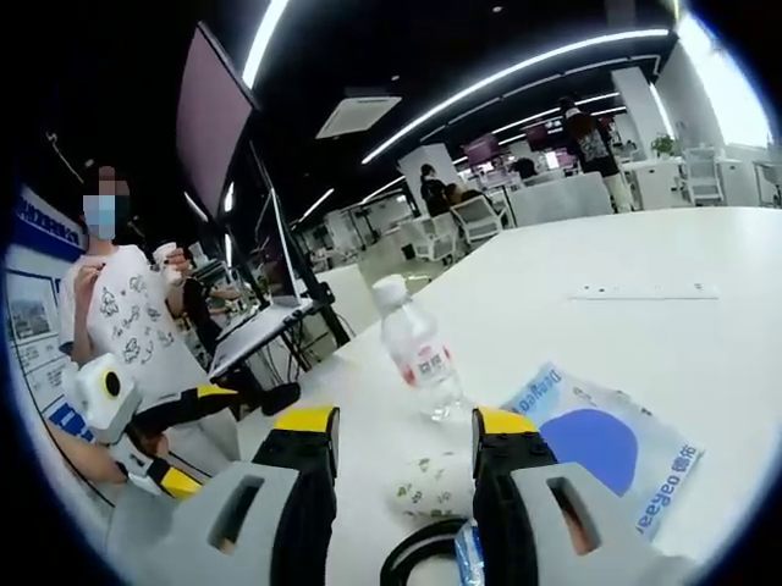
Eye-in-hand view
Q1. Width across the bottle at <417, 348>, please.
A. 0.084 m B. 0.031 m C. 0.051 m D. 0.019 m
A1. C.

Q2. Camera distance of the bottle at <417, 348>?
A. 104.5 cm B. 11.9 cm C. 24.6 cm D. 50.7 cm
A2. C.

